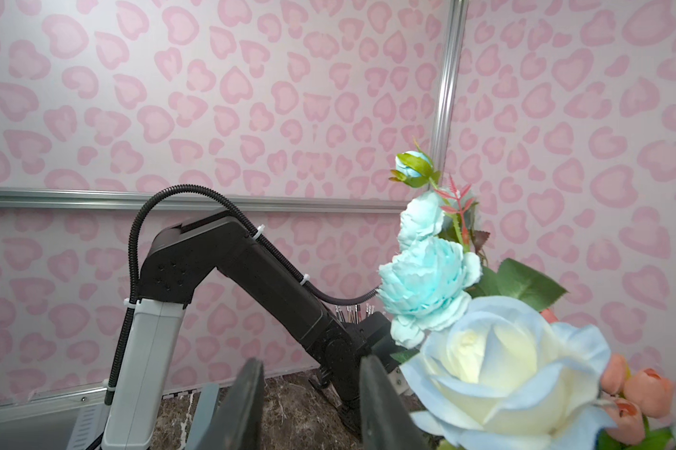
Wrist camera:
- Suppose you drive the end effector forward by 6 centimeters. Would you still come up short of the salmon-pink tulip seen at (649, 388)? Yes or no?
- yes
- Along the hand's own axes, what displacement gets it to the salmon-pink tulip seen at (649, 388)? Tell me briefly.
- It's 33.8 centimeters right, 21.9 centimeters down and 14.4 centimeters forward.
